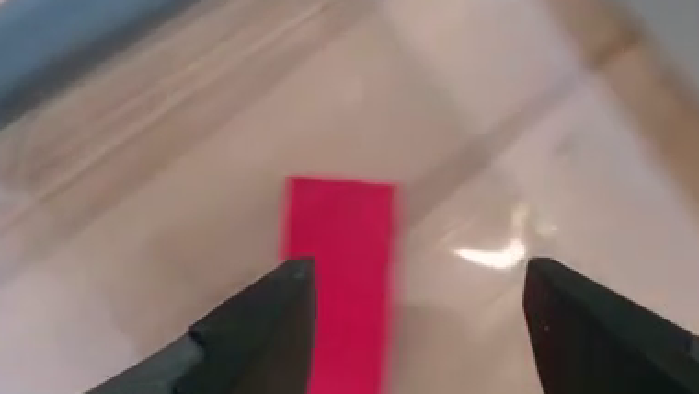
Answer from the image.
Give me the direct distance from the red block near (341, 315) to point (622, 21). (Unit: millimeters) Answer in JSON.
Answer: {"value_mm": 140}
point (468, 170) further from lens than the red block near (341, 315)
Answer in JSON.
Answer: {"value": true}
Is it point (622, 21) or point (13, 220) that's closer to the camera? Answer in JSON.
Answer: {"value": "point (13, 220)"}
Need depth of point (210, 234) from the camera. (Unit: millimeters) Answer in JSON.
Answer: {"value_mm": 175}
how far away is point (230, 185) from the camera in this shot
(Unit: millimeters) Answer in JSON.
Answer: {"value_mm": 178}
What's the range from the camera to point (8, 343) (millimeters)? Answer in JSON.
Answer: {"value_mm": 165}
